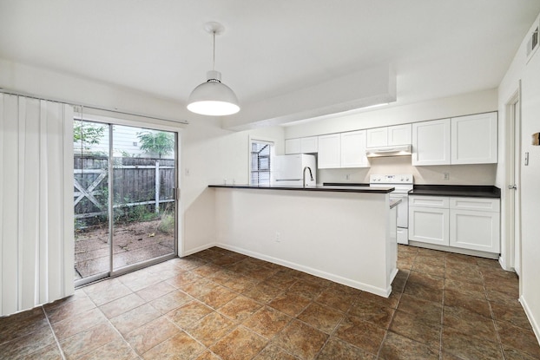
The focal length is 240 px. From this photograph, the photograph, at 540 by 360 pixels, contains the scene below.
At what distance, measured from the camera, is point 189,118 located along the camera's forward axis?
12.4 ft

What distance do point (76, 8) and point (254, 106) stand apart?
2.43 m

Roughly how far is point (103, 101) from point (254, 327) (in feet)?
9.98

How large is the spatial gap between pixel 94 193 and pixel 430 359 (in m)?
3.66

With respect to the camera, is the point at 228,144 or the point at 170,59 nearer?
the point at 170,59

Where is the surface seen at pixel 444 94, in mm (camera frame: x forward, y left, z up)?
(3661, -2729, 1342)

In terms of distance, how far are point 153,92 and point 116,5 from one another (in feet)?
5.56

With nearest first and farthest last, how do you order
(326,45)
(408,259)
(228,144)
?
(326,45)
(408,259)
(228,144)

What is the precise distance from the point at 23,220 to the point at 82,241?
682 mm

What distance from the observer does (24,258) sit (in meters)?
2.32

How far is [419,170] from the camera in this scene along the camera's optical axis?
14.3ft

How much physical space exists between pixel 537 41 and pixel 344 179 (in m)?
3.70

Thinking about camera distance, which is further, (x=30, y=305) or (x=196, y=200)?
(x=196, y=200)

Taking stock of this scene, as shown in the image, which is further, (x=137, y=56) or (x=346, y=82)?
(x=346, y=82)

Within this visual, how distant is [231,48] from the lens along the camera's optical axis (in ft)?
7.15

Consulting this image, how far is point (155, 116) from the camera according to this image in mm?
3333

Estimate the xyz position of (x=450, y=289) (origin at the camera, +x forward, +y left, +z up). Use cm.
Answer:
(253, -193, -117)

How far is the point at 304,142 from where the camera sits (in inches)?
221

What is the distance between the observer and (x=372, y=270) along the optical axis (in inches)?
98.7

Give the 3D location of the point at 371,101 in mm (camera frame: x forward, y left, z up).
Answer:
(2741, -1180, 912)

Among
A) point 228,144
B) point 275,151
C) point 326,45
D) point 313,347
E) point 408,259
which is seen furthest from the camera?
point 275,151

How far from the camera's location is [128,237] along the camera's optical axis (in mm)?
3271

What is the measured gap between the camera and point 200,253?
3.85 meters
